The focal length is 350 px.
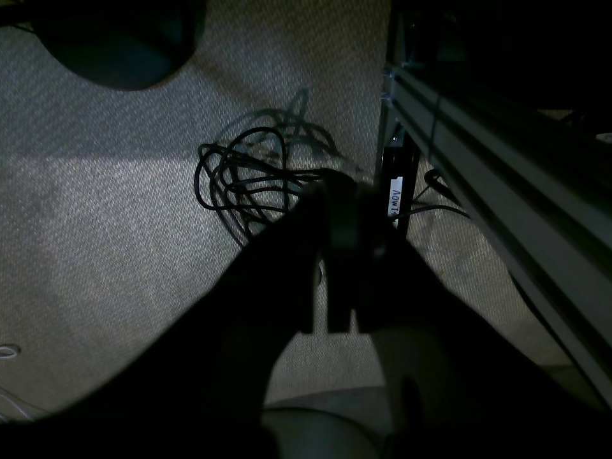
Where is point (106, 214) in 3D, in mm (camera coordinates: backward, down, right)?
(-682, -27, -368)

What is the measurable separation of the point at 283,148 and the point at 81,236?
1.422 ft

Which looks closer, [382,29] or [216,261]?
[382,29]

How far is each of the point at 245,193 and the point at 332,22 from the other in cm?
31.0

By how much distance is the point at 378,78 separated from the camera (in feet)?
1.76

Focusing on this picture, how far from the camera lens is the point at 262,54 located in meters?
0.53

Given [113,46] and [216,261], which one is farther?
[216,261]

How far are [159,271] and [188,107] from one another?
1.140 feet

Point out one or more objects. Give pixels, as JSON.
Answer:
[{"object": "aluminium frame rail", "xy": [531, 211]}]

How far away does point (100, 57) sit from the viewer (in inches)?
20.78

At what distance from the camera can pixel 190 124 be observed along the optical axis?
0.59 meters

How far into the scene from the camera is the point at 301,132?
1.918 ft

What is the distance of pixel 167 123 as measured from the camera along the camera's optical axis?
0.59 meters

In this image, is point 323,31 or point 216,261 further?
point 216,261

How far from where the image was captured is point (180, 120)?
1.928 ft

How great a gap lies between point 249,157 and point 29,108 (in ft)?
1.14

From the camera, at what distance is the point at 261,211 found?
657 millimetres

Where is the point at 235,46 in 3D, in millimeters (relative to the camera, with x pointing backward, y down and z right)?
(-527, -271, -102)
